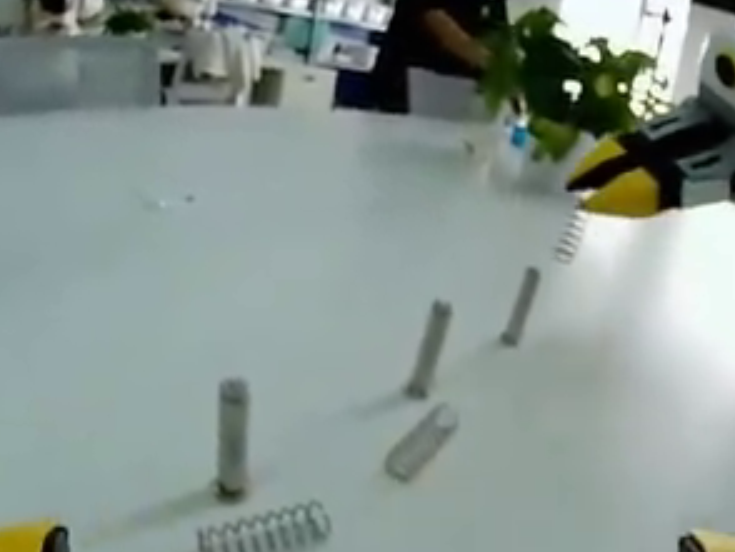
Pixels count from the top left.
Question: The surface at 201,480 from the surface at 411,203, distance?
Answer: 501 millimeters

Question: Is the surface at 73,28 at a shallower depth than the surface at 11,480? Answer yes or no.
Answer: No

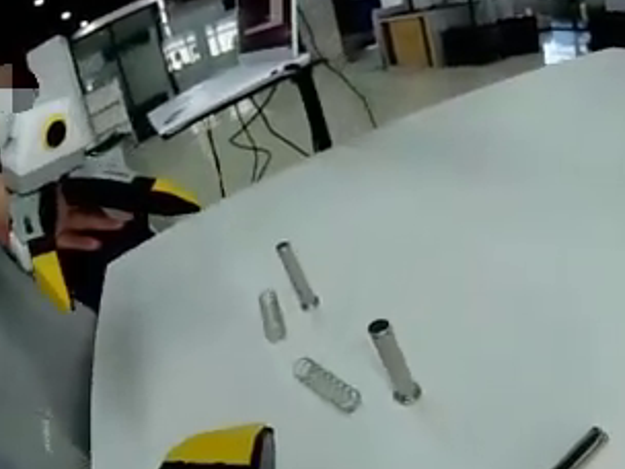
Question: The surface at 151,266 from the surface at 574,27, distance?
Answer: 5444 millimeters

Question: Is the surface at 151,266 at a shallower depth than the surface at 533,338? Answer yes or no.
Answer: No

